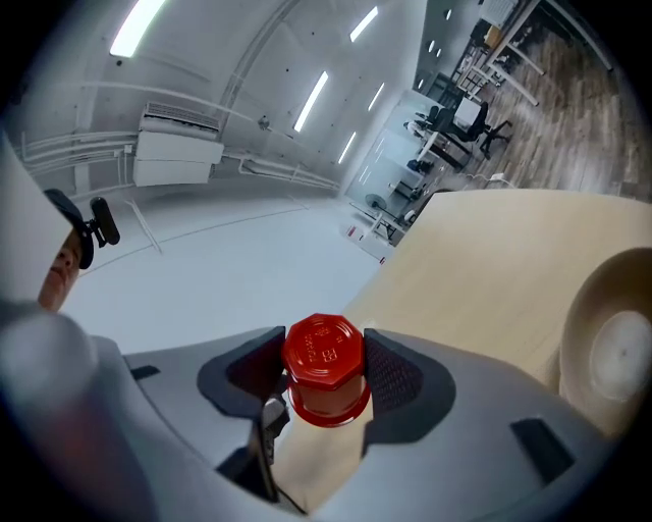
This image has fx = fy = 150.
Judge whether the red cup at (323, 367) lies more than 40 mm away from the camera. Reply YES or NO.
YES
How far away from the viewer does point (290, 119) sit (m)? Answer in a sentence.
From the viewpoint of this photo, point (290, 119) is 2.792 m away.
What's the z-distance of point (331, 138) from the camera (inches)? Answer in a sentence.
The depth of point (331, 138) is 176.2 in.
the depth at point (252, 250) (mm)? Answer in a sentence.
Measured from the camera, point (252, 250) is 1316 mm away.
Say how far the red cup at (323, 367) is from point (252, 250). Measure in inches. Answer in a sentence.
As the crow flies, the red cup at (323, 367) to point (252, 250) is 55.8 in.
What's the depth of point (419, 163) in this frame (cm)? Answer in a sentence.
Point (419, 163) is at a depth of 422.0 cm.
